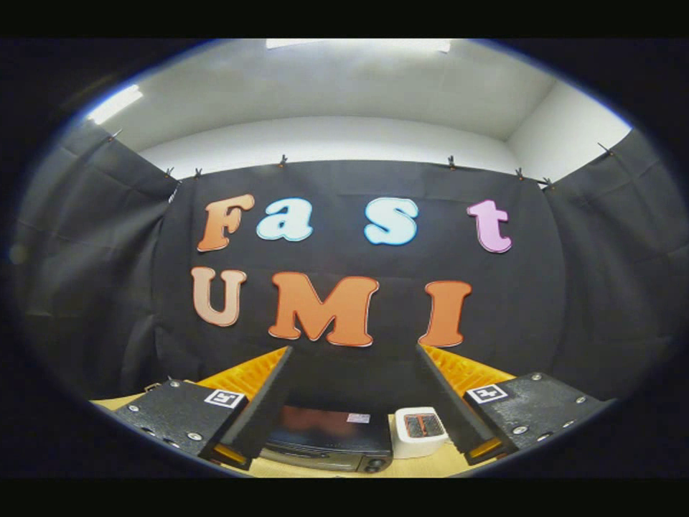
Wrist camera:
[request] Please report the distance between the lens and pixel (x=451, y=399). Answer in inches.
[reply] 3.0in
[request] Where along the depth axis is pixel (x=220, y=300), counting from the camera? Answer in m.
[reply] 0.808m
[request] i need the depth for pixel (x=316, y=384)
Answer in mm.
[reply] 683mm
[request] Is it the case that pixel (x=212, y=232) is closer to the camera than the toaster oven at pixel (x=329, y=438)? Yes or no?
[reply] no
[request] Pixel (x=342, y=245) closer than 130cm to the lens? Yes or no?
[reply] yes
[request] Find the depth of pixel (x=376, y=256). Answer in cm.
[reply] 77.0cm
